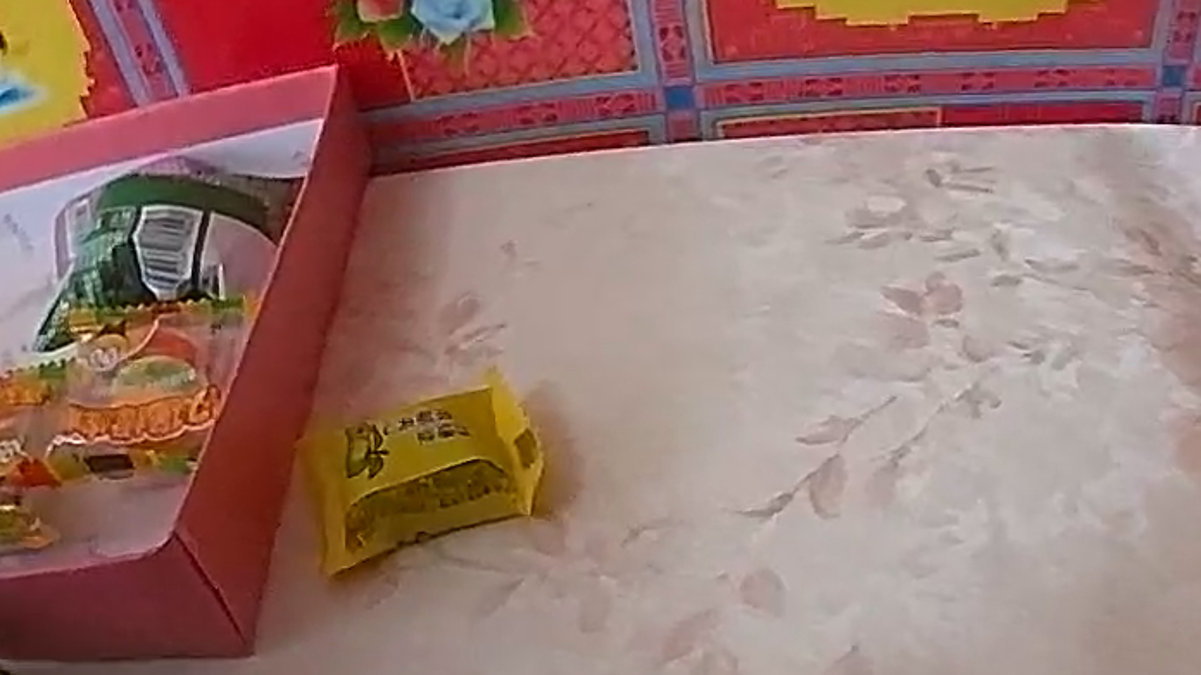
**Looking at this picture, how long is the yellow packet at x=428, y=468?**
About 4.4 cm

